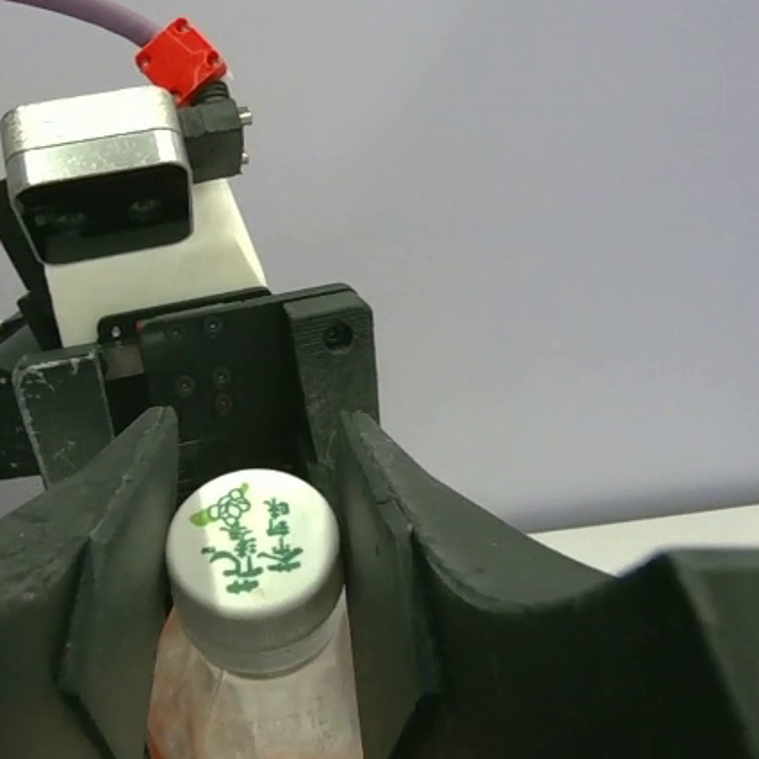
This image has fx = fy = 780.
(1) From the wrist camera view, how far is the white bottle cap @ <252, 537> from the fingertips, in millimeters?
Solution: 28
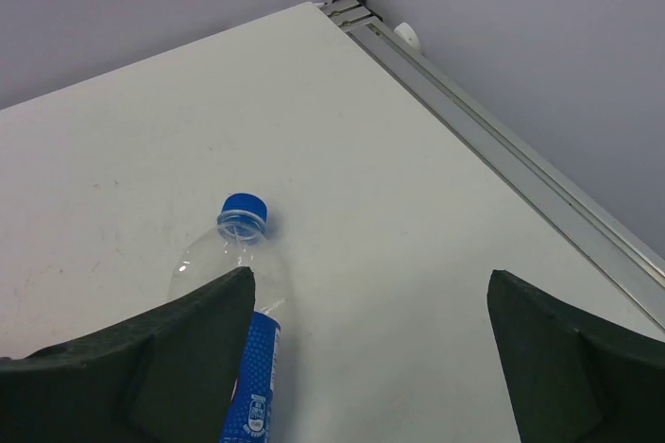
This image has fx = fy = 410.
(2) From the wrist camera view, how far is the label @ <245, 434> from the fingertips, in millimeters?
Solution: 99
